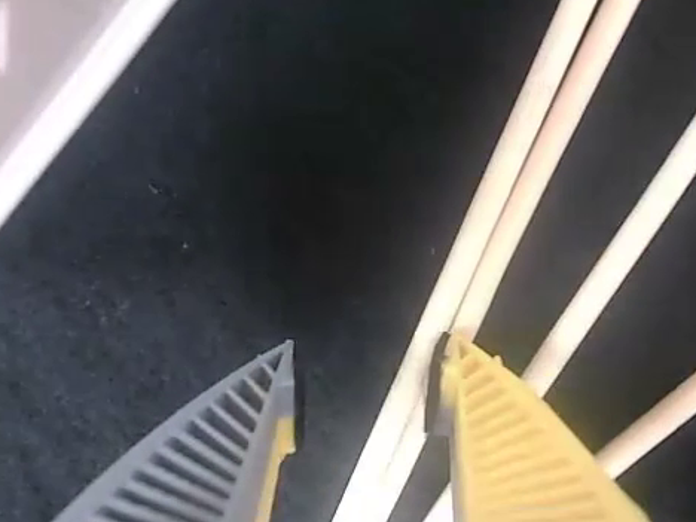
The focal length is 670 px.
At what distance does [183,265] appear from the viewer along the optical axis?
135 millimetres

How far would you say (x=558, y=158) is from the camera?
0.124 metres

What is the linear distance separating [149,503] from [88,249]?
65 millimetres

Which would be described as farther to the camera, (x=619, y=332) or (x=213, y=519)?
(x=619, y=332)

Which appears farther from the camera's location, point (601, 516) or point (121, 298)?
point (121, 298)

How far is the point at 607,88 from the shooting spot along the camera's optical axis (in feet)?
0.399

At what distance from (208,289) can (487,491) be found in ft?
0.229

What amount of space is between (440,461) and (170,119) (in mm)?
86

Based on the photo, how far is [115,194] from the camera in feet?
0.442

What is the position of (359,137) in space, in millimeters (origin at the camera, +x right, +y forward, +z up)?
(2, 128, 23)

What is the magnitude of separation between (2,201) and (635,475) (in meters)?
0.137

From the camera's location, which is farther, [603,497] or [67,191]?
[67,191]

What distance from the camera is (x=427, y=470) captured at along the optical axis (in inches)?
5.39

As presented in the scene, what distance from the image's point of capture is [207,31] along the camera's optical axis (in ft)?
0.420

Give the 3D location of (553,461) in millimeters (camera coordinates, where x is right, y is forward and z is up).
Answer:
(29, 94, -28)

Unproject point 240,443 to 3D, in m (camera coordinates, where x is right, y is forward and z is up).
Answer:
(-0.016, 0.100, -0.027)

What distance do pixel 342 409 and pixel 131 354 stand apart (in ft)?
0.144

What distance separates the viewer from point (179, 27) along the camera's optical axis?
0.128 meters

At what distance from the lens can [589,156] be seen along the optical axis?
0.124m

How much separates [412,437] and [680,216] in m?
0.067

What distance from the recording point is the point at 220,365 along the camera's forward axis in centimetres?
13.7
